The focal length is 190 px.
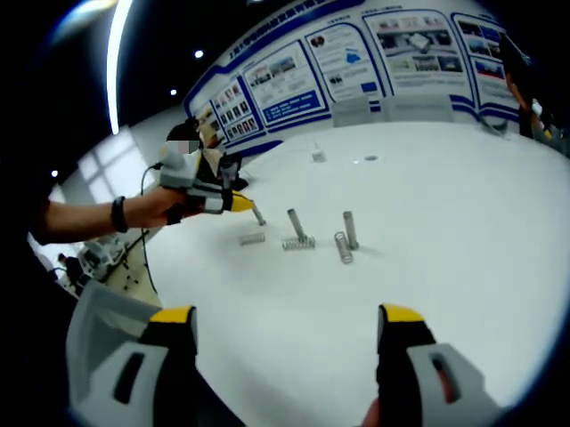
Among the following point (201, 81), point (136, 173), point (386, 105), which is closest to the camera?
point (386, 105)

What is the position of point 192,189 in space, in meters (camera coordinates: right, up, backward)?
(-0.162, 0.054, -0.287)

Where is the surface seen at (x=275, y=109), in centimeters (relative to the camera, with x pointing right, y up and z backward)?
(-18.4, 166.0, -245.4)

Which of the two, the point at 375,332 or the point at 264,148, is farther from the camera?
the point at 264,148

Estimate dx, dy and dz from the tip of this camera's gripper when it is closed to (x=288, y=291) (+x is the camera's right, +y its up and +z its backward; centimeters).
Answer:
(-0.4, -3.0, -10.4)

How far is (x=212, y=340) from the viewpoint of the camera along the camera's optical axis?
195 millimetres

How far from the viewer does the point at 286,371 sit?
0.141 metres

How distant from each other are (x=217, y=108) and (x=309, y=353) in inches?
159.15

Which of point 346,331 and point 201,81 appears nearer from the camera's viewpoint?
point 346,331

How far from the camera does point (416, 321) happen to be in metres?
0.073

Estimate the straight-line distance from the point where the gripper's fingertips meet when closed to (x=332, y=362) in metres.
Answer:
0.083

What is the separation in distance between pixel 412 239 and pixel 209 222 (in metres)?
0.495

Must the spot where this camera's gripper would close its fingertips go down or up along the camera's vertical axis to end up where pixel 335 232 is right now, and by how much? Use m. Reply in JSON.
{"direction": "up", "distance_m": 0.042}

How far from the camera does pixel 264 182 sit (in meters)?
0.609

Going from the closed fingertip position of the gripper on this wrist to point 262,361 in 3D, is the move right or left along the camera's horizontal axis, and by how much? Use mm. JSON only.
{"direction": "left", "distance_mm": 31}

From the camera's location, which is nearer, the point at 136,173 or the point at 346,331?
the point at 346,331

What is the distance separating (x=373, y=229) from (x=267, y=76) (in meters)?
2.797

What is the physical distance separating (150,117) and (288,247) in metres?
5.071

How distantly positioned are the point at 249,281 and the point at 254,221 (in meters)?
0.174

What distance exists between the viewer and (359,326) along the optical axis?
15.8cm

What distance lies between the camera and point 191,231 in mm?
515

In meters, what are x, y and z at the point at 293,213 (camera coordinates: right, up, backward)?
(0.008, 0.009, -0.274)

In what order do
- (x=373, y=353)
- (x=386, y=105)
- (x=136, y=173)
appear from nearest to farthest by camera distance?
1. (x=373, y=353)
2. (x=386, y=105)
3. (x=136, y=173)

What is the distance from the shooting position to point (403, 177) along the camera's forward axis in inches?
13.48

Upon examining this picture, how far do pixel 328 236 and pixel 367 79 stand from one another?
83.17 inches

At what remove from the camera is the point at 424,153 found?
39.8 centimetres

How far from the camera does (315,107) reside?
2.092 m
